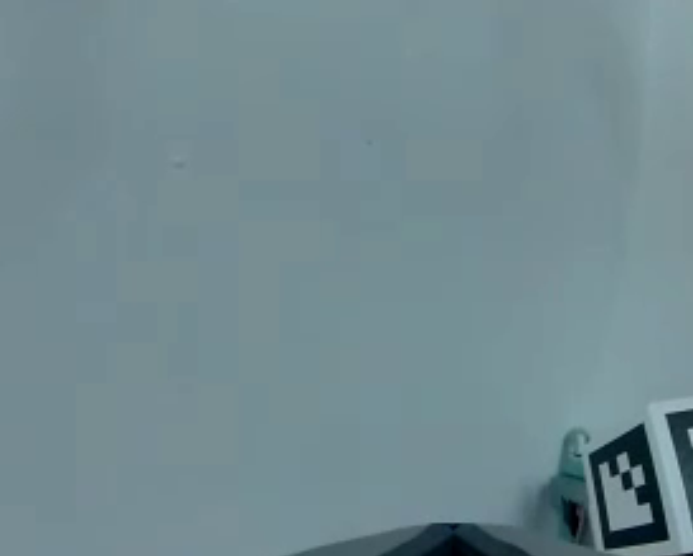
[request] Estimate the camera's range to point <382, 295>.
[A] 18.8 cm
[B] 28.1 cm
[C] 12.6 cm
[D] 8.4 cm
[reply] A
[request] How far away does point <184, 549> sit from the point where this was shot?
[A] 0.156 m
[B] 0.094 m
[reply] A
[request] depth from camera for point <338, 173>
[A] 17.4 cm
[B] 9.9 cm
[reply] A
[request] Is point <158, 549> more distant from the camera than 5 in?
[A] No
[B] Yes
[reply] B
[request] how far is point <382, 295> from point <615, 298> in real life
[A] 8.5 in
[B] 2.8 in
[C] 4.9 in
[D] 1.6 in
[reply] A
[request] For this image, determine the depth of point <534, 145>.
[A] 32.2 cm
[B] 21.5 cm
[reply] B
